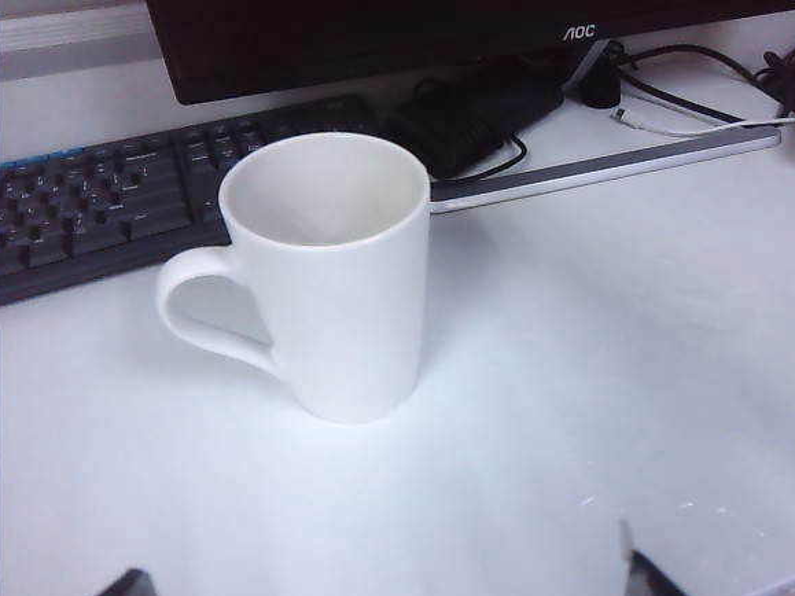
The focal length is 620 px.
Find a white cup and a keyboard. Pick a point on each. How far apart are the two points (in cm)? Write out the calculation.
White cup: at (326, 209), depth ~ 30.5 cm
Keyboard: at (87, 213), depth ~ 40.4 cm
Gap across the image ~ 17.3 cm
Depth gap = 40.4 - 30.5 = 9.9 cm
Distance = sqrt(gap across the image**2 + depth gap**2) = sqrt(17.3**2 + 9.9**2) = 19.9 cm
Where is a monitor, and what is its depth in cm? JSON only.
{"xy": [228, 48], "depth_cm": 36.7}
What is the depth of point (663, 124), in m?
0.532
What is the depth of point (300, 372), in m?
0.298
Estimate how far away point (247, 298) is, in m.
0.389
